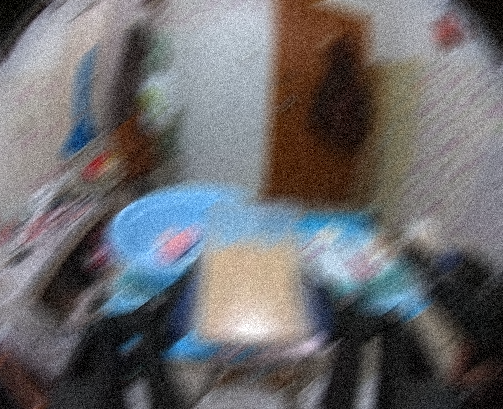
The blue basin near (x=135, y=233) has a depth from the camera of 12.3 inches.
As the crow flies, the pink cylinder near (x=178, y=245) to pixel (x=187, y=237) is 1.1 inches.
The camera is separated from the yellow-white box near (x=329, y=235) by 15.5 inches.
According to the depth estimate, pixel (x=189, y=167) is 62.6 inches from the camera.
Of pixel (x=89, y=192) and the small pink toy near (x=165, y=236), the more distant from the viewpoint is pixel (x=89, y=192).
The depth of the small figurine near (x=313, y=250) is 15.1 inches.
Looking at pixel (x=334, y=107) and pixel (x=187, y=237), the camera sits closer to pixel (x=187, y=237).
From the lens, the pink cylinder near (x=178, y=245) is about 13.2 inches away.
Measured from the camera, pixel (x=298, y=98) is 52.6 inches away.
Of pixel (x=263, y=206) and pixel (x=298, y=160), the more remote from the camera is pixel (x=298, y=160).
